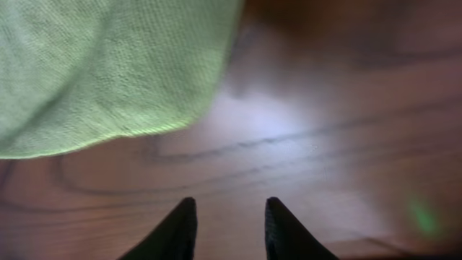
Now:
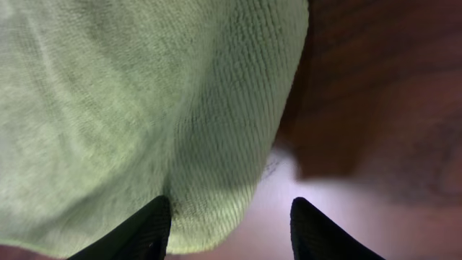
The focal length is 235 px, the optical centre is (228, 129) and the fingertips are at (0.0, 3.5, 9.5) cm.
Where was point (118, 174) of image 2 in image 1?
[79, 68]
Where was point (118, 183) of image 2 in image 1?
[80, 78]
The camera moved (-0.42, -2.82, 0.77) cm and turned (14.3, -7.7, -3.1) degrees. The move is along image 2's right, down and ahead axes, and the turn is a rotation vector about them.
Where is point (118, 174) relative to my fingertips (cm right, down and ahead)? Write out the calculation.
Same point in image 1: (79, 68)
Lens distortion: small
Without the rotation = (79, 68) rotated by (-14.3, 7.7, 3.1) degrees = (126, 124)
Shift in y = 124 - 174 = -50 px
Pixels from centre = 124 - 129 = -5 px
Depth = (focal length × move down - pixels from centre × move ahead) / shift = (235 × (-2.82) - (-5) × 0.77) / (-50) = (-662.7 - (-3.85)) / (-50) = -658.85 / (-50) = 13.2 cm
Right of the camera = (x - centre x) × depth / focal length = (118 - 228) × 13.2 / 235 = -6.2 cm
Down from the camera = (y - centre y) × depth / focal length = (174 - 129) × 13.2 / 235 = 2.5 cm
Offset = (right, down, depth) - fingertips = (-6.2, 2.5, 13.2) - (0.0, 3.5, 9.5) = (-6.2, -1.0, 3.7) cm
Between the fingers? no
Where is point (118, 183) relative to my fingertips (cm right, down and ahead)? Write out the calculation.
Same point in image 1: (80, 78)
Lens distortion: small
Without the rotation = (80, 78) rotated by (-14.3, 7.7, 3.1) degrees = (125, 133)
Shift in y = 133 - 183 = -50 px
Pixels from centre = 133 - 129 = 4 px
Depth = (focal length × move down - pixels from centre × move ahead) / shift = (235 × (-2.82) - 4 × 0.77) / (-50) = (-662.7 - 3.08) / (-50) = -665.78 / (-50) = 13.3 cm
Right of the camera = (x - centre x) × depth / focal length = (118 - 228) × 13.3 / 235 = -6.2 cm
Down from the camera = (y - centre y) × depth / focal length = (183 - 129) × 13.3 / 235 = 3.1 cm
Offset = (right, down, depth) - fingertips = (-6.2, 3.1, 13.3) - (0.0, 3.5, 9.5) = (-6.2, -0.4, 3.8) cm
Between the fingers? no
